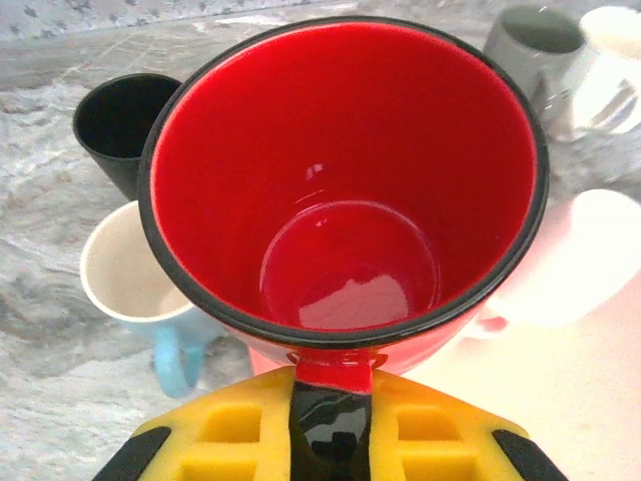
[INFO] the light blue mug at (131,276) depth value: 27.0 cm
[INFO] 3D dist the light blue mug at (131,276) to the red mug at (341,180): 19.3 cm
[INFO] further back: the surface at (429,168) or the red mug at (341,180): the red mug at (341,180)
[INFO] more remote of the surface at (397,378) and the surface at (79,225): the surface at (79,225)
